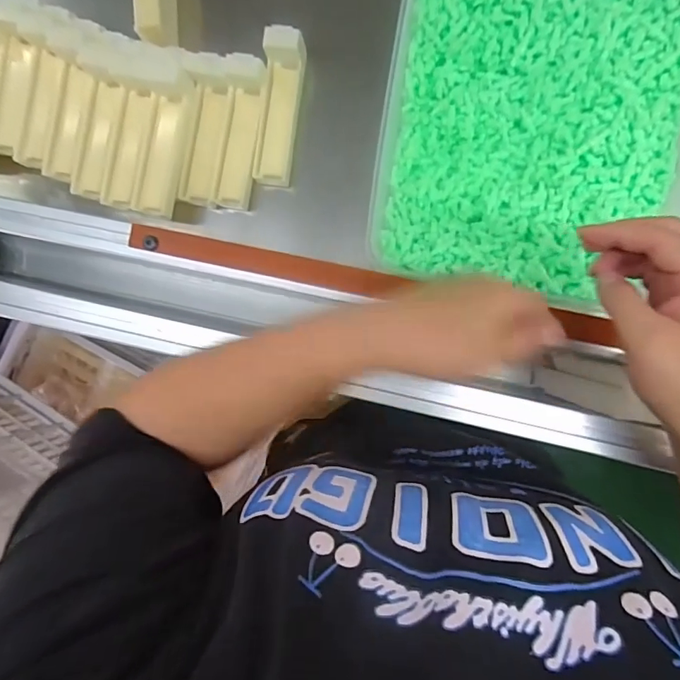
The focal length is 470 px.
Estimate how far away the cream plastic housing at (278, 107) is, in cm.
47.6
